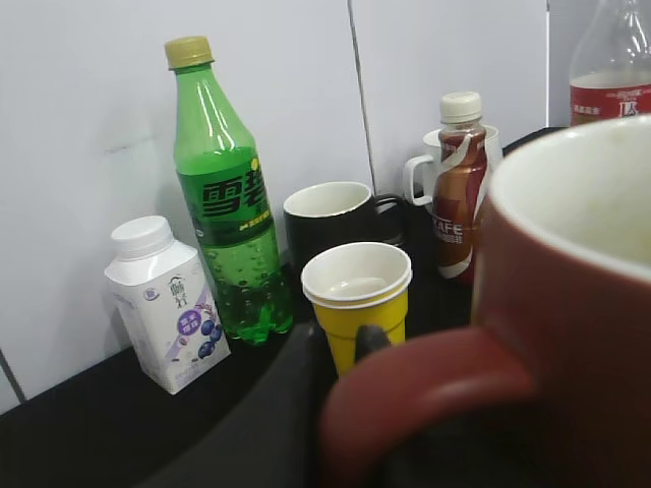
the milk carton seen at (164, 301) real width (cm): 7
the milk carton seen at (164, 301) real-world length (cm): 13
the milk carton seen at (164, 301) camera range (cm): 35
